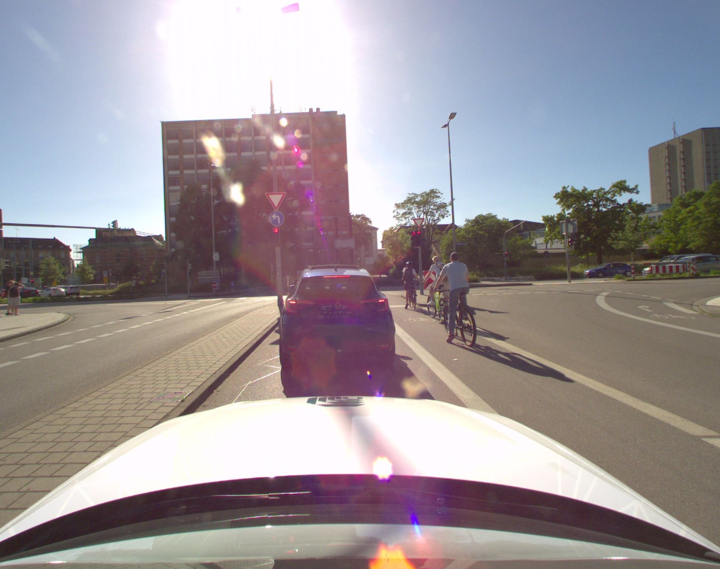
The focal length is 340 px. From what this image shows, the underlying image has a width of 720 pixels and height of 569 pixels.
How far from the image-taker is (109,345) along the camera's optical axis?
23.8 ft

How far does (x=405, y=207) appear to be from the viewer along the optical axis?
2956 inches

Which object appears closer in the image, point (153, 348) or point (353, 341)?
point (353, 341)

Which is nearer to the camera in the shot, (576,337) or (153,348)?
(153,348)

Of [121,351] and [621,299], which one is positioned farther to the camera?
[621,299]

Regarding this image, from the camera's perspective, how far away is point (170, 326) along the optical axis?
33.2ft

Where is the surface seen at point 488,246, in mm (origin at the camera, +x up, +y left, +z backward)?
(4542, -15101, -42494)

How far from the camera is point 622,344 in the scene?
7010 mm

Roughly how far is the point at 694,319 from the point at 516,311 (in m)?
4.05

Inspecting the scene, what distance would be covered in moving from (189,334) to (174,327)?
146 cm

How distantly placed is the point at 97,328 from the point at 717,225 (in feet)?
227

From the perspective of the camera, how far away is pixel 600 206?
164 feet

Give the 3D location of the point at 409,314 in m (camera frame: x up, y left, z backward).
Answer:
(-0.94, -1.52, -11.27)

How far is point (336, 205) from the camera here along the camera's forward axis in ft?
259

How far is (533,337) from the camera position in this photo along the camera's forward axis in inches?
299

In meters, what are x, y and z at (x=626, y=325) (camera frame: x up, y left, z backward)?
(-0.96, -6.43, -9.05)

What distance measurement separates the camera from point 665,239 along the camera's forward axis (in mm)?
48980

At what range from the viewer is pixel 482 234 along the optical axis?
43114 mm

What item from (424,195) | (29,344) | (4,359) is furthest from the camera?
(424,195)

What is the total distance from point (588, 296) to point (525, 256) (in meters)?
33.8

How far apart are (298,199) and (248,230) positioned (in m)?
10.1

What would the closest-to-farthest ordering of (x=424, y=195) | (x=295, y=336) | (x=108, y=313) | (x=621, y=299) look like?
(x=295, y=336)
(x=621, y=299)
(x=108, y=313)
(x=424, y=195)

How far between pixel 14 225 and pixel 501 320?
26.1m
